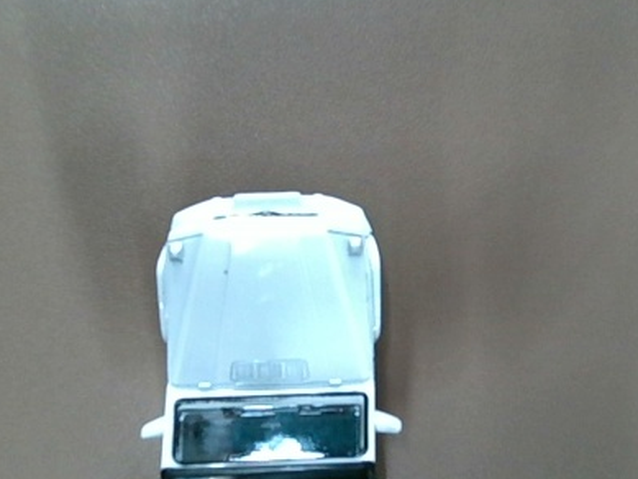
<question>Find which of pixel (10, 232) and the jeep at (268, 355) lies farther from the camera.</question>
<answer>pixel (10, 232)</answer>
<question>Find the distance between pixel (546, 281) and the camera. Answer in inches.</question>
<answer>6.8 in</answer>
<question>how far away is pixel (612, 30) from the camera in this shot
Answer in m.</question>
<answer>0.163 m</answer>
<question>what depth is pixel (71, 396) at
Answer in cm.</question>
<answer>17.4 cm</answer>
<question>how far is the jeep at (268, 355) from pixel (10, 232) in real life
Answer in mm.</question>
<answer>81 mm</answer>
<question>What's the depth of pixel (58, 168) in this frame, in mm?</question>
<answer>164 mm</answer>
